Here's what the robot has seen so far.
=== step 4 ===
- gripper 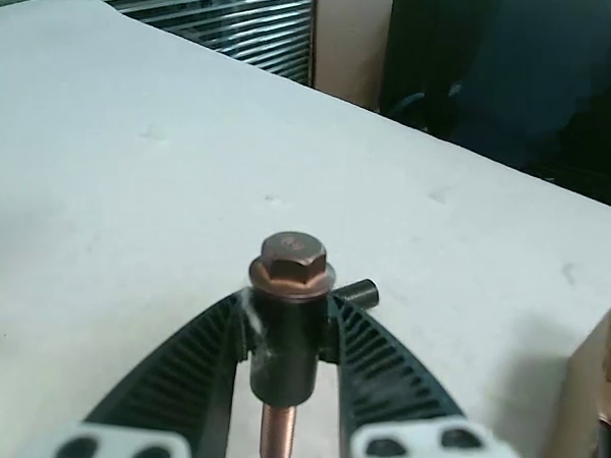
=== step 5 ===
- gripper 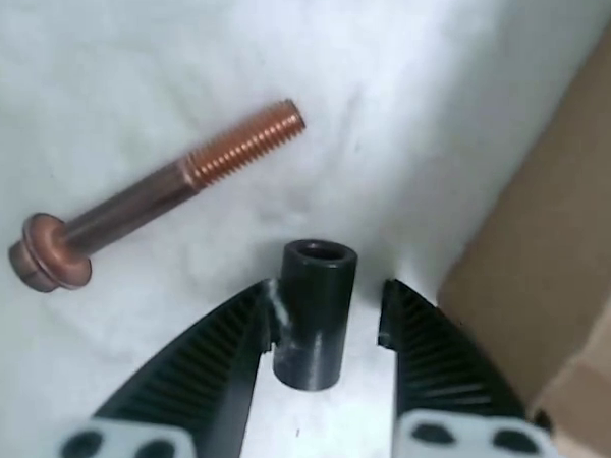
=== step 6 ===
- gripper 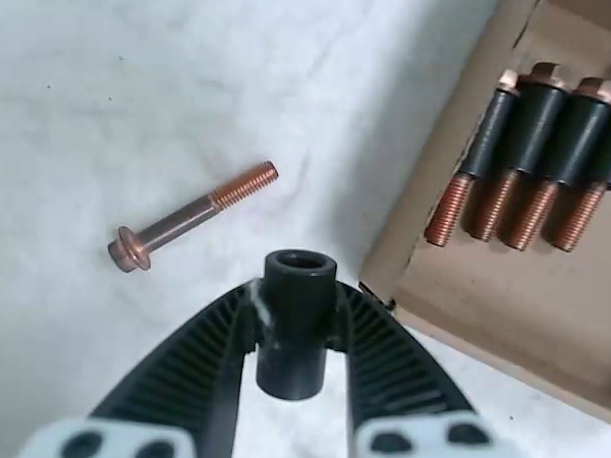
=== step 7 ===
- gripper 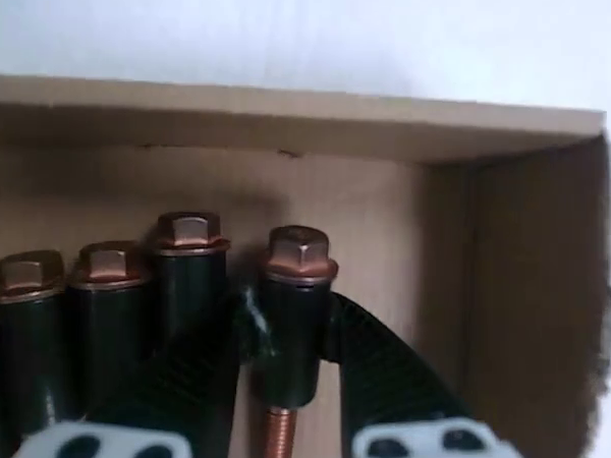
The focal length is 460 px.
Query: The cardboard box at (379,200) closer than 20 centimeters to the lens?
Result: yep
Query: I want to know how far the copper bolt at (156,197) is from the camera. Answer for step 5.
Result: I'd estimate 12.2 centimeters.
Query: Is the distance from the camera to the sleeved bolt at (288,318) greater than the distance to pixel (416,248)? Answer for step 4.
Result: nope
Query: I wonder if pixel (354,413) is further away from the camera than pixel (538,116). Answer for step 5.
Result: yep
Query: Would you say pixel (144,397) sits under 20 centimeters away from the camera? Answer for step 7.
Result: yep
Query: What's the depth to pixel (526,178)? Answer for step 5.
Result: Depth: 11.9 centimeters.
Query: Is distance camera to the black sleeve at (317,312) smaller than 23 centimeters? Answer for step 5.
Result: yep
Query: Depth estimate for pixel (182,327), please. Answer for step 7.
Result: Close to 11.6 centimeters.
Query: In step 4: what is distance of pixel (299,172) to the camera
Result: It's roughly 38.1 centimeters from the lens.
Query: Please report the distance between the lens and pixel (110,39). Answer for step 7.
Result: About 12.9 centimeters.
